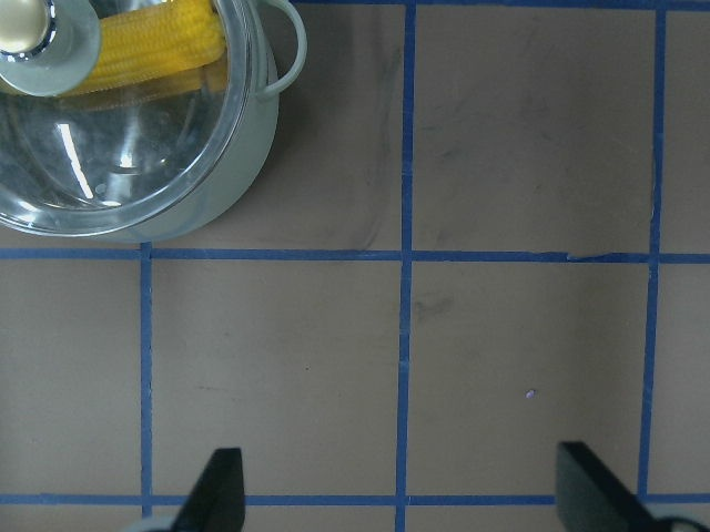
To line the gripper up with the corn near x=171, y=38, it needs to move 15 cm left.
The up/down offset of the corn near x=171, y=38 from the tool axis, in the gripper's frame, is 20 cm up.
